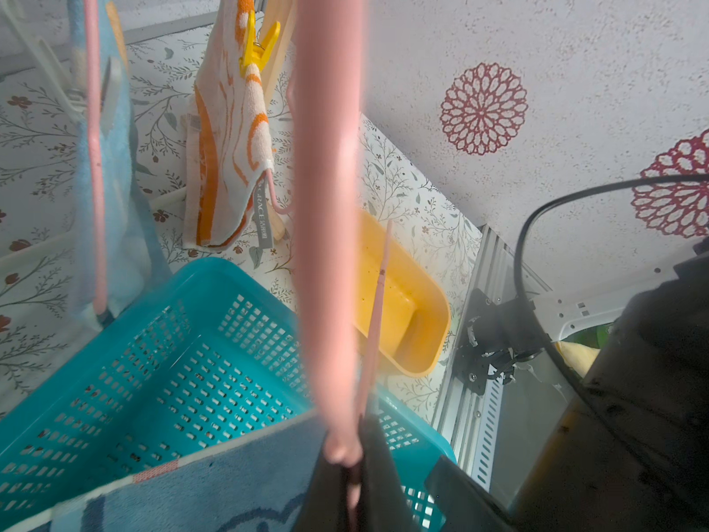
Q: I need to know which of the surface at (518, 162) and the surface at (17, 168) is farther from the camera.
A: The surface at (518, 162)
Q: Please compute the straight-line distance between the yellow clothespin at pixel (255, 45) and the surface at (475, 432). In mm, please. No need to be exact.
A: 568mm
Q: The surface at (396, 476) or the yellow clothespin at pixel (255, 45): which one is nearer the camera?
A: The surface at (396, 476)
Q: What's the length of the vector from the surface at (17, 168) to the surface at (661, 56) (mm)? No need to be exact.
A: 889mm
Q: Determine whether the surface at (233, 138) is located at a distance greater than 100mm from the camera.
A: Yes
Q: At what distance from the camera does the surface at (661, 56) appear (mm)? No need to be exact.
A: 458mm
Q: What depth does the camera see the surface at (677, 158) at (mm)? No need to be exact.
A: 522mm
